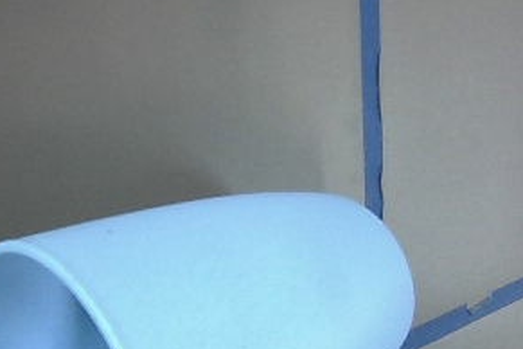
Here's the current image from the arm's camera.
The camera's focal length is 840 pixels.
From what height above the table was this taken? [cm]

20.3 centimeters

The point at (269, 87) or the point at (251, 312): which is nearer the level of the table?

the point at (269, 87)

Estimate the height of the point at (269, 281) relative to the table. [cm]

6.2 centimeters

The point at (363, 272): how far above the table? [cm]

5.7 centimeters

